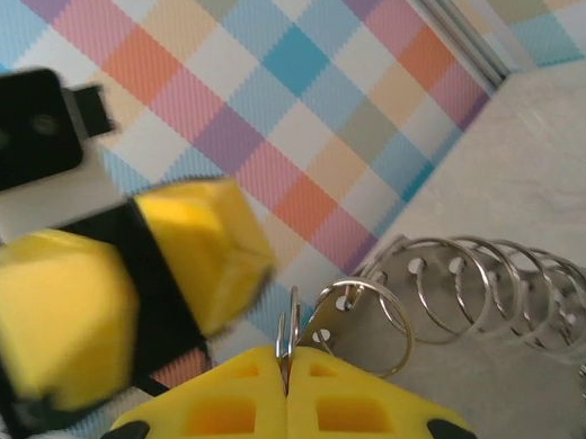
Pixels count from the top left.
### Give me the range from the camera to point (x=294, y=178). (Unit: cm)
75.8 cm

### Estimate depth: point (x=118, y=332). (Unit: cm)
10.3 cm

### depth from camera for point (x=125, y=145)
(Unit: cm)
67.2 cm

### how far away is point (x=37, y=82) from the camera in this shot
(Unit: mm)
161 mm

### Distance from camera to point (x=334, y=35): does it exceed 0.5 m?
yes

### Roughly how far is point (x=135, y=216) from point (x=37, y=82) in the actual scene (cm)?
6.2 cm

